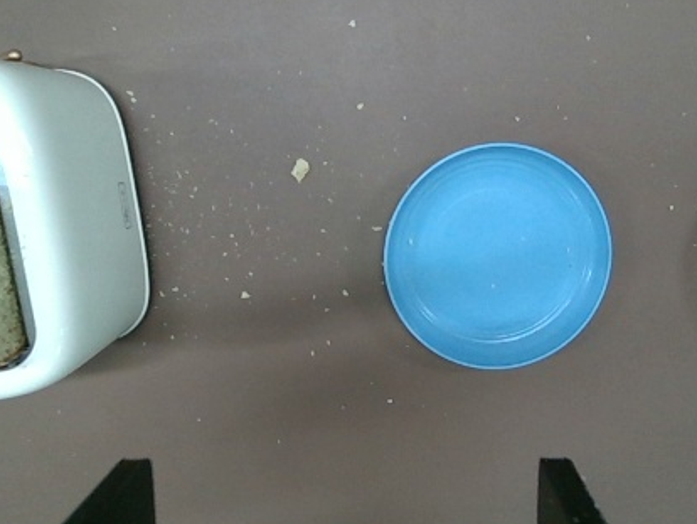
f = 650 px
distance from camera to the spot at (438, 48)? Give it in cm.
54.4 centimetres
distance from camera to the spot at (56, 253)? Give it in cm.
42.8 centimetres
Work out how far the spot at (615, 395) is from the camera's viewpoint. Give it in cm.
60.0 centimetres
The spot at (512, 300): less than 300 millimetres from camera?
no
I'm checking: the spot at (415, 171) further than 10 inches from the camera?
yes
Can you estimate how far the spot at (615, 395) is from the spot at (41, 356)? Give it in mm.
480 millimetres
